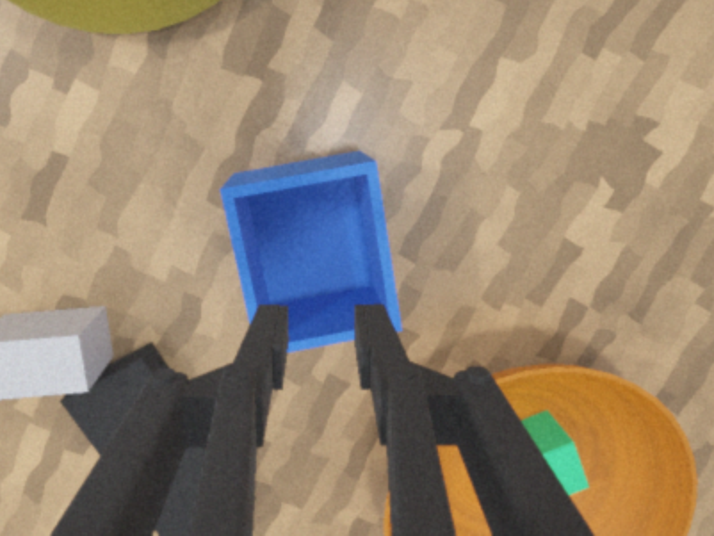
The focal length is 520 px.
**Question:** Sideways adjustment for the bowl at <609, 444>? Answer in meters. Number only. Use signs: + is right.
**Answer:** 0.194

**Question:** To aim at the block at <558, 451>, where should the TCP go, across and up or down? Answer in meters. Number only. Positive means right and up.
**Answer:** 0.145, -0.149

**Question:** Which is nearer to the fingers' tips: the surface at <613, 314> or the block at <40, 353>?
**Answer:** block at <40, 353>

**Question:** Before grasping, in my camera's picture, do I need to go up or down to point straight at the bowl at <609, 444>?
**Answer:** down

**Question:** Tell me if the tool tip is pointed at the bin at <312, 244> with no more than 0.04 metres of miss. Yes or no?
**Answer:** Yes.

**Question:** left or right to line up w/ the surface at <193, 271>?
**Answer:** left

**Question:** Would the gripper still be short of the bin after advancing 0.07 metres in the direction it points? Yes or no?
**Answer:** Yes.

**Question:** What forward distance along the approach axis separates the fingertips from the bowl at <609, 444>? Answer in meters. Number only.
**Answer:** 0.164

